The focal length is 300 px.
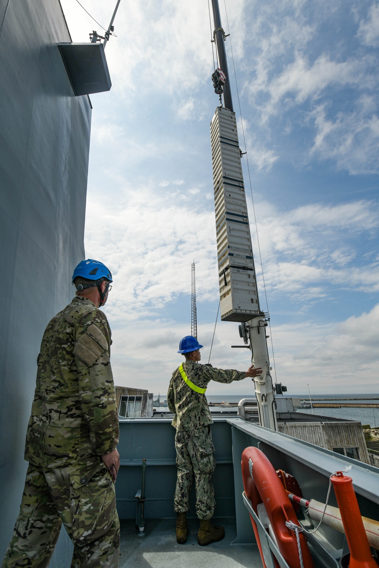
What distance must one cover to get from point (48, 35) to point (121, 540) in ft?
15.6

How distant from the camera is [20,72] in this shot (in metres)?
1.93

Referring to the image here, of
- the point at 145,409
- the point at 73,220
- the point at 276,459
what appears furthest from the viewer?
the point at 145,409

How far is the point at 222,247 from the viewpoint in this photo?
20.8 ft

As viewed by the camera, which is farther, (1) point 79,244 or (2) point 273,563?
(1) point 79,244

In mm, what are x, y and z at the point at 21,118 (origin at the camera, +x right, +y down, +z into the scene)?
(-1078, -1061, 1910)

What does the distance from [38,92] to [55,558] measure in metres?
3.27

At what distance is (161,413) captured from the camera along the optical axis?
66.7 feet

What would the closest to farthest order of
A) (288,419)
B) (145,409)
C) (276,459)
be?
(276,459) → (145,409) → (288,419)

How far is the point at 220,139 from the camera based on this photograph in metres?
6.82

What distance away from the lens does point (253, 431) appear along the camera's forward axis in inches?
98.5

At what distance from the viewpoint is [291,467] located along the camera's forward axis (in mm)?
2258

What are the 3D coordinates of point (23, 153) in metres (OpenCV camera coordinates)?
(-1.08, -0.85, 1.94)

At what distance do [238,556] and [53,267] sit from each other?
3027mm

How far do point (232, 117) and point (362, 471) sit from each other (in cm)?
772

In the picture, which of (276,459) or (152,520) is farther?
(152,520)

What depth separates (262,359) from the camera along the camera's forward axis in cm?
580

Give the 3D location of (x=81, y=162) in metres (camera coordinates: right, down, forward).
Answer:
(-1.25, -1.40, 3.44)

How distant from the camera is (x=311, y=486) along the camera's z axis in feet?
6.31

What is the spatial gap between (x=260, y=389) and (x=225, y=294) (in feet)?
6.35

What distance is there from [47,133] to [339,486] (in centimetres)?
284

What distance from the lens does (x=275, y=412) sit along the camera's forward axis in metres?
5.78

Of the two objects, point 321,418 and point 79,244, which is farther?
point 321,418
